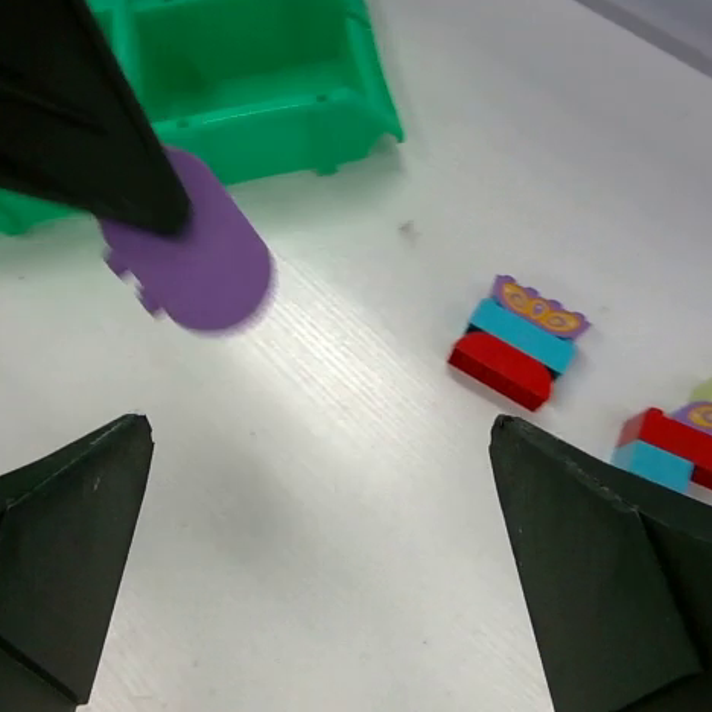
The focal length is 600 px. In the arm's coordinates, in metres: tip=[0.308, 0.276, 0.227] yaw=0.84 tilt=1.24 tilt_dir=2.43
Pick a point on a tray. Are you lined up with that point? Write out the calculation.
Tray: at (277, 119)
Spot straight below the gripper: (343, 519)
Gap right in the picture ≈ -0.035 m
Gap up in the picture ≈ 0.238 m
Picture right, in the arm's axes = (cos(yaw), sin(yaw)) = (cos(0.84), sin(0.84)) = (0.667, 0.745)
Picture up, in the arm's axes = (-sin(yaw), cos(yaw)) = (-0.745, 0.667)
Move = gap right * picture right + gap up * picture up = -0.035 * (0.667, 0.745) + 0.238 * (-0.745, 0.667) = (-0.201, 0.133) m
New position = tip + move = (0.308, 0.276) + (-0.201, 0.133) = (0.107, 0.409) m
Distance to move = sqrt((-0.201)^2 + 0.133^2) = 0.241 m
Lined up (within 0.02 m)? 0.241 >= 0.02, so no
